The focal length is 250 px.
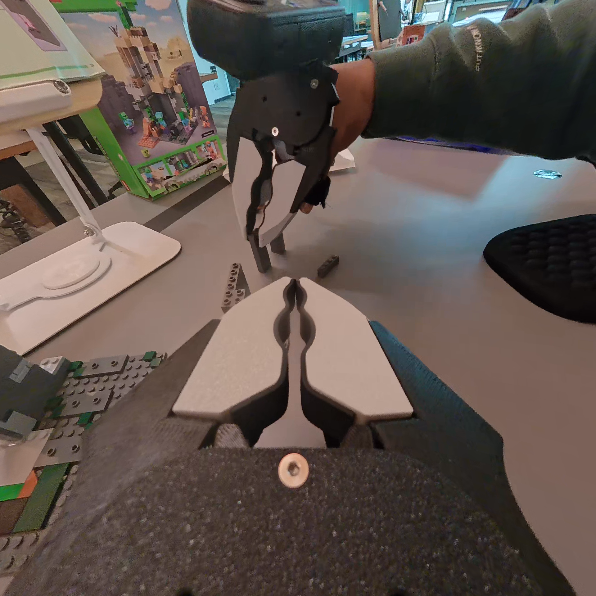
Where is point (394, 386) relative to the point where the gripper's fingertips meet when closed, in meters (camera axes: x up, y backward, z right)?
(-0.034, 0.073, 0.029)

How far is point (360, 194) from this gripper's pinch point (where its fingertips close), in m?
0.320

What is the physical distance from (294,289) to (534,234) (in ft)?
0.972

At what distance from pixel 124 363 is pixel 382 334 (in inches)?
8.77

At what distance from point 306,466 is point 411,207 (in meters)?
0.391

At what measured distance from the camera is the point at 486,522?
4.3 cm

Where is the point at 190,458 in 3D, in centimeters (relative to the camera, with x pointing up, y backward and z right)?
(-3.2, -5.0, -2.2)

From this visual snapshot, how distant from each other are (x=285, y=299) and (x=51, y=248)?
0.451 m

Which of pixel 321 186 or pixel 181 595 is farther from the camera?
pixel 321 186

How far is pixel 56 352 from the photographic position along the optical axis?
23.7 centimetres

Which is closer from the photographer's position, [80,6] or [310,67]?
[310,67]

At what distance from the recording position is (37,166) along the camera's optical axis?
9.948ft

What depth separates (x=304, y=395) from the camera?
0.239 ft

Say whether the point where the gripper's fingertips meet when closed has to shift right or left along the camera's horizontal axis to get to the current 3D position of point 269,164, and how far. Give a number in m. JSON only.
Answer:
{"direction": "left", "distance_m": 0.025}

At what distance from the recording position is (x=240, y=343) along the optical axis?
0.084 metres

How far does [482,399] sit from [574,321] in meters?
0.122

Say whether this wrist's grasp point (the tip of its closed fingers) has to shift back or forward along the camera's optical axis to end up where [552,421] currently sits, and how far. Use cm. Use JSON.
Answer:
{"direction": "forward", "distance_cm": 1.9}

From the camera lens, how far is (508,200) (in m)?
0.352

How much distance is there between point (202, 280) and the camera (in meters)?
0.292

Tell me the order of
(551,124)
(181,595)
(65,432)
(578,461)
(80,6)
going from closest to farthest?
(181,595) < (578,461) < (65,432) < (551,124) < (80,6)

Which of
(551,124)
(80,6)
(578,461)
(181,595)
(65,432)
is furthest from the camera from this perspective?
(80,6)

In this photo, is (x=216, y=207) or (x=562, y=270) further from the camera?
(x=216, y=207)

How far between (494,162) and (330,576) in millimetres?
603

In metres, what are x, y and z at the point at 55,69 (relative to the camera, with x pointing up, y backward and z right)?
(0.226, -0.247, -0.240)

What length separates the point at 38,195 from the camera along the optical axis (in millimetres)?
1386

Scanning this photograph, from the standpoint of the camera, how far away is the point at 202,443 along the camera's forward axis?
5.7cm

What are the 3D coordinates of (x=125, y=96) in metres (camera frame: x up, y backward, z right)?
(0.306, -0.379, -0.262)
